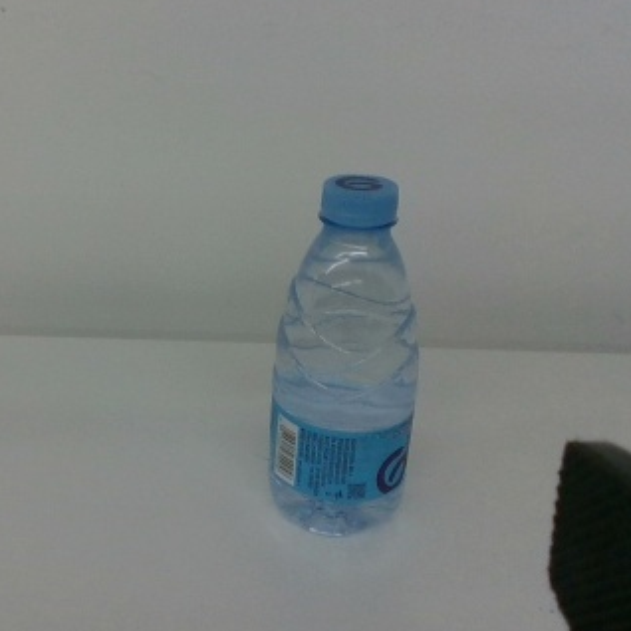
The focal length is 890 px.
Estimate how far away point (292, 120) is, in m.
0.60
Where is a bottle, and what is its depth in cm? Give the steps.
Position in the image: (346, 370)
Endpoints: (333, 535), (359, 175)
Apparent size = √((359 − 333)² + (535 − 175)²) = 361 px
Actual size ≈ 16.1 cm
Distance = focal length × actual size / apparent size = 890 × 16.1 / 361 = 39.7 cm
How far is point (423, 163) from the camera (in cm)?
61.1
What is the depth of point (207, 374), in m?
0.58
